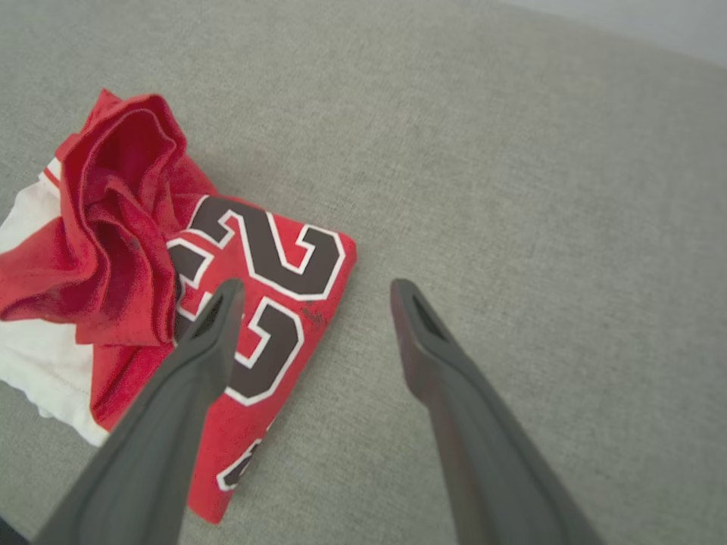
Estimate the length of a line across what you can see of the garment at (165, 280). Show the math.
Real span ≈ 13.5 cm
Edge pixels: (75, 425), (219, 196)
Apparent span = √((219 - 75)² + (425 - 196)²) = 271 px
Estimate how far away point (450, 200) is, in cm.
22.1
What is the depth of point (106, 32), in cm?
31.0
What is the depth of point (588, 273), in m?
0.20
